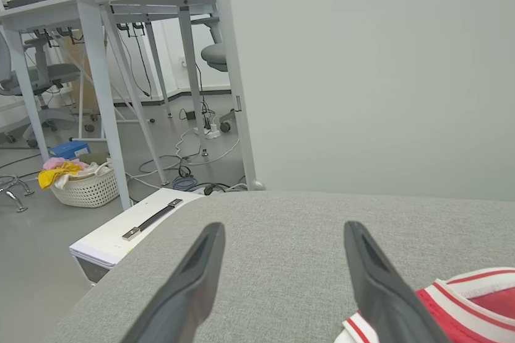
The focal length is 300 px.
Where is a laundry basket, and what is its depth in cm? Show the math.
Position in the image: (88, 192)
Edge pixels: (82, 177), (86, 207)
Apparent size = √((86 − 82)² + (207 − 177)²) = 30 px
Physical size ≈ 12.6 cm
Distance = focal length × physical size / apparent size = 300 × 12.6 / 30 = 126.0 cm
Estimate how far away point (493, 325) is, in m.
0.21
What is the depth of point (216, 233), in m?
0.10
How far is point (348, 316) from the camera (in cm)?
25.9
